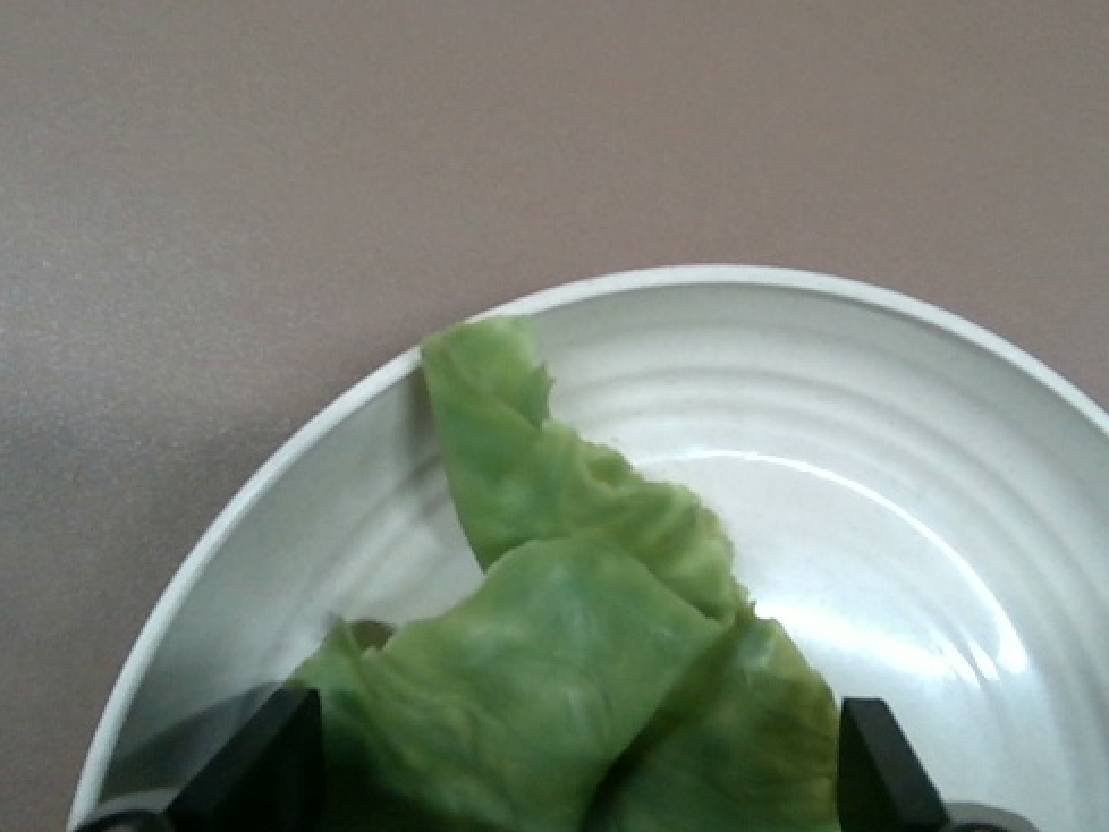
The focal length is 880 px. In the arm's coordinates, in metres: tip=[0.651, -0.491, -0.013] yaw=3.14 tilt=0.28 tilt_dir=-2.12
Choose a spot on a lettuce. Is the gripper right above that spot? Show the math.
Lettuce: pixel (588, 753)
Where the gripper would land: (582, 738)
Error right in the image: about -0.002 m
Error up in the image: about 0.005 m
Image right, in the arm's axes = (cos(yaw), sin(yaw)) = (cos(3.14), sin(3.14)) = (-1.000, 0.002)
Image up, in the arm's axes = (-sin(yaw), cos(yaw)) = (-0.002, -1.000)
Move = error right * image right + error up * image up = -0.002 * (-1.000, 0.002) + 0.005 * (-0.002, -1.000) = (0.002, -0.005) m
New position = tip + move = (0.651, -0.491) + (0.002, -0.005) = (0.653, -0.496) m
Distance to move = sqrt(0.002^2 + (-0.005)^2) = 0.005 m
Lined up (within 0.02 m)? 0.005 < 0.02, so yes
